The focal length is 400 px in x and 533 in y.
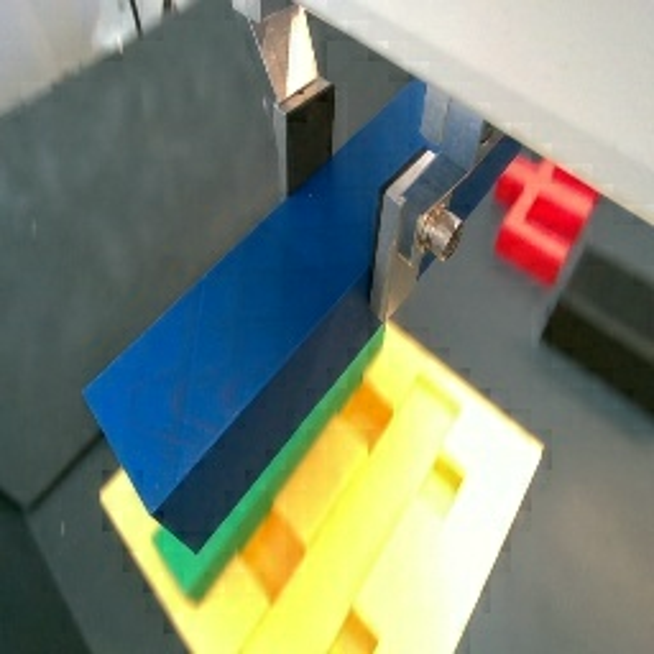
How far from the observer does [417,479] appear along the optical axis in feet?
0.950

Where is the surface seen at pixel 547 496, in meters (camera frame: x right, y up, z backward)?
(0.189, -0.103, -0.327)

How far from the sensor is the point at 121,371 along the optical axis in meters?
0.121

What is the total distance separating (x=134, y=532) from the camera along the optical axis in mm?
276

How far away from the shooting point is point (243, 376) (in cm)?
12.1

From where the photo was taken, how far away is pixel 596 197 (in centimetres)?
48.7

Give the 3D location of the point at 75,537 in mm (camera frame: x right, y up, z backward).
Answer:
(-202, -129, -328)

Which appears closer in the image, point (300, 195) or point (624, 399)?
point (300, 195)

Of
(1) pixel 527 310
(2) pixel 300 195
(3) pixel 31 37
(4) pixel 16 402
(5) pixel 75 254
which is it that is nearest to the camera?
(2) pixel 300 195

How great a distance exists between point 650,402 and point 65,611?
0.500 metres

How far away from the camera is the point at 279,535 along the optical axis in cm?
27.7

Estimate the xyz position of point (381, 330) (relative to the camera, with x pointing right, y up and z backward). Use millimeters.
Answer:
(49, -1, -317)

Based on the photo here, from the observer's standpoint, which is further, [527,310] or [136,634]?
[527,310]

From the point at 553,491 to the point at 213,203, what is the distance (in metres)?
0.378

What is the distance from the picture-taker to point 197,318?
13.1 cm

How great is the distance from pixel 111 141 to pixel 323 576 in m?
0.336

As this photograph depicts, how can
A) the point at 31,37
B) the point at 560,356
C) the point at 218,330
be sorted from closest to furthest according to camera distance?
the point at 218,330, the point at 560,356, the point at 31,37

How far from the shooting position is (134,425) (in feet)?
0.372

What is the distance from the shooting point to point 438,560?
26.1 centimetres

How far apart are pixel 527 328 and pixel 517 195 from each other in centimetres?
13.9

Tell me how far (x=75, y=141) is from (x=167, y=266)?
11.2 cm

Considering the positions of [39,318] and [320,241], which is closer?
[320,241]
